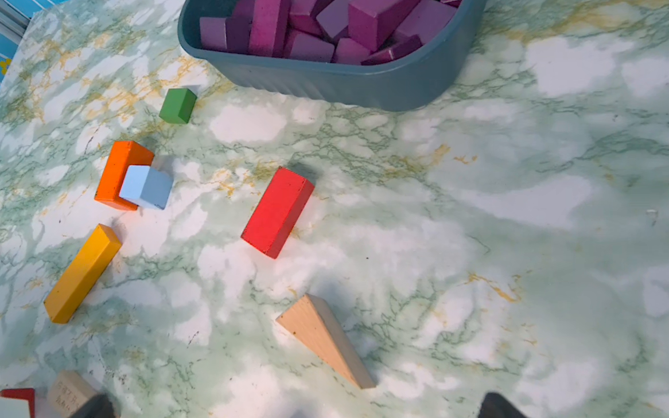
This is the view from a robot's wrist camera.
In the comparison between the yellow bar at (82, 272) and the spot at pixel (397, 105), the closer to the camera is the spot at pixel (397, 105).
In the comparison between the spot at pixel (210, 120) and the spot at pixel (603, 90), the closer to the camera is the spot at pixel (603, 90).
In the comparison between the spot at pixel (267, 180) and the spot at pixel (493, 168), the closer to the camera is the spot at pixel (493, 168).
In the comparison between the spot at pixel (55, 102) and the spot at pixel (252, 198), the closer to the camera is the spot at pixel (252, 198).
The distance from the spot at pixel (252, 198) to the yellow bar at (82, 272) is 18.0 cm.
